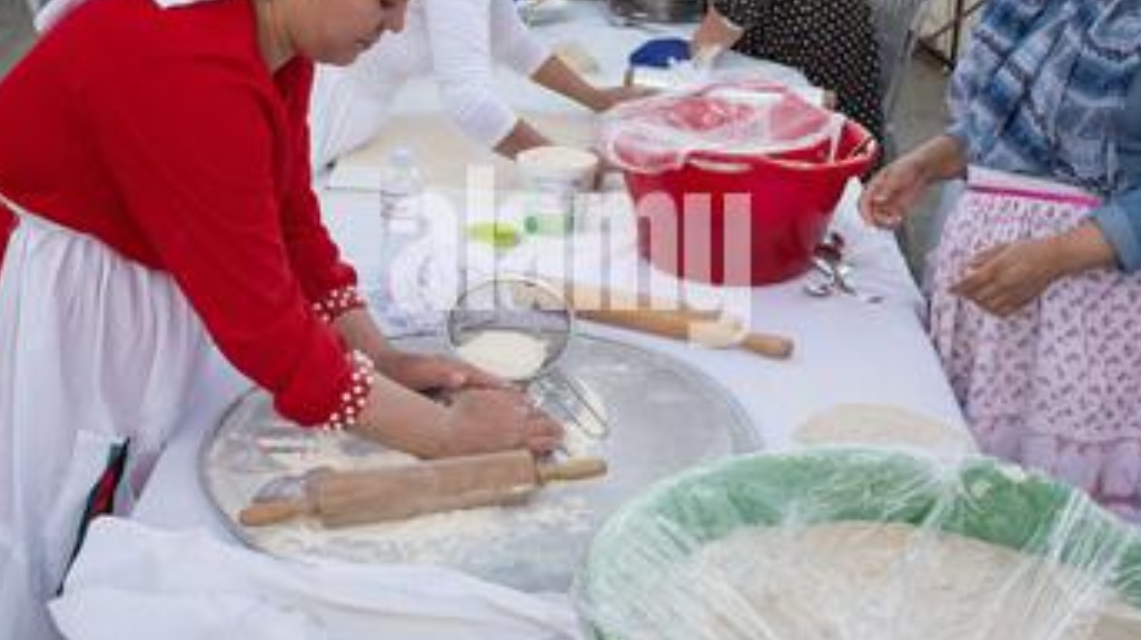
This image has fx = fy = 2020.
What distance separates the round metal tray @ column 495, row 535 from the camera? Answer: The estimated depth of the round metal tray @ column 495, row 535 from the camera is 2.21 meters.
whether the rolling pin @ column 418, row 488 is farther from the viewer than the clear plastic bag @ column 912, row 615 Answer: yes
Tell me the distance between the camera and the green plastic bucket. Answer: The camera is separated from the green plastic bucket by 1.94 meters.
Distance from camera to the surface at column 5, row 201: does it exceed 3 meters? Answer: no
How far off is the surface at column 1029, row 18 from whoever took this picture? Answer: By my estimate, the surface at column 1029, row 18 is 2.89 meters from the camera.
What's the range from the camera to the surface at column 345, row 501? Answer: The surface at column 345, row 501 lies at roughly 2.19 meters from the camera.
Length of the straight line joining the rolling pin @ column 418, row 488 and the round metal tray @ column 495, row 535? Answer: The distance of the rolling pin @ column 418, row 488 from the round metal tray @ column 495, row 535 is about 0.10 meters.
